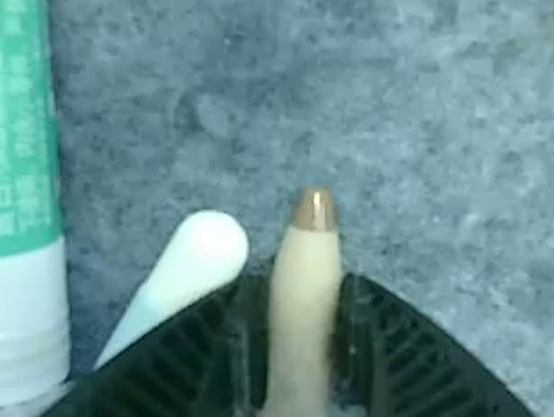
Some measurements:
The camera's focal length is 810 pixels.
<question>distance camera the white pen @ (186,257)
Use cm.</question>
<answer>About 11.7cm from the camera.</answer>
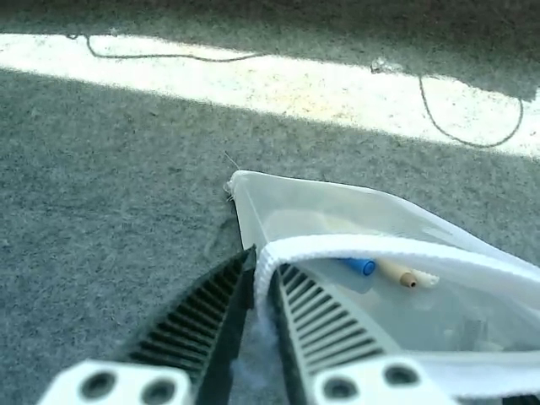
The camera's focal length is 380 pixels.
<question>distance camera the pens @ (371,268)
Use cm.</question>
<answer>About 28.1cm from the camera.</answer>
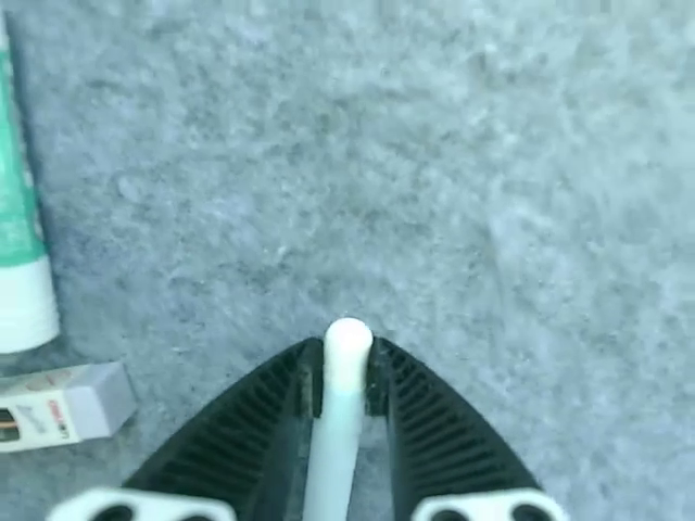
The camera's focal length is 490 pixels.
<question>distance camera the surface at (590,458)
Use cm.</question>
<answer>About 14.0cm from the camera.</answer>
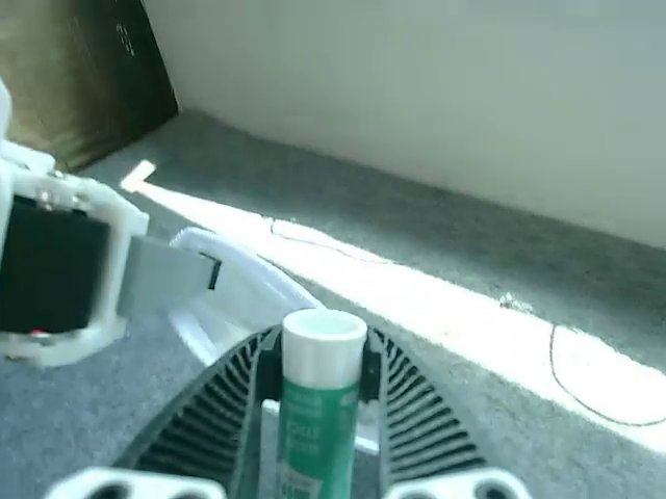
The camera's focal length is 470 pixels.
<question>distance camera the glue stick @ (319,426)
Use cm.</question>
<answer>About 11.3cm from the camera.</answer>
